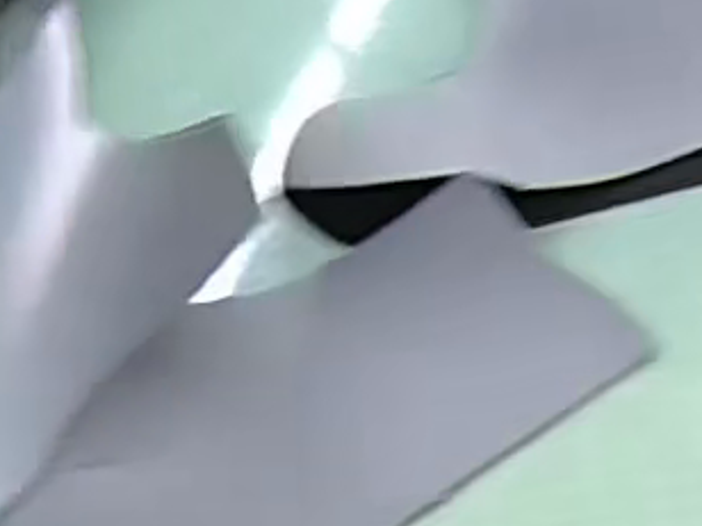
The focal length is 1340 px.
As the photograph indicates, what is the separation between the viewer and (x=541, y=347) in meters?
0.465

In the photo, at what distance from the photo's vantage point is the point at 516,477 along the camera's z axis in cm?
41.4

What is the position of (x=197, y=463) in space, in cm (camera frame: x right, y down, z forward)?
(-4.8, 6.4, 43.8)

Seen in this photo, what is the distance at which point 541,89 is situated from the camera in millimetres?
557

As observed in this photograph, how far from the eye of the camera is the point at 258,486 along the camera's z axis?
43.6cm

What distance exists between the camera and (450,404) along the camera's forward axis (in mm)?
459

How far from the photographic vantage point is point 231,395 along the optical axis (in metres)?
0.455

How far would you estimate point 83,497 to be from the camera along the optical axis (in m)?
0.419

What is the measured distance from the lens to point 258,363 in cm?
46.3

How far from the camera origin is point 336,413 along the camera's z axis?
1.500ft

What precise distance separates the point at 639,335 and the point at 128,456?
0.568 feet

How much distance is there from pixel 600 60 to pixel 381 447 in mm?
215

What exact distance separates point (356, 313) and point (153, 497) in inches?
3.84

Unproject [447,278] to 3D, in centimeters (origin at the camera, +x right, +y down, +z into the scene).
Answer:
(3.5, 0.6, 48.1)

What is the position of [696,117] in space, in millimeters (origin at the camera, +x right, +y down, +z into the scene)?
(145, -62, 554)
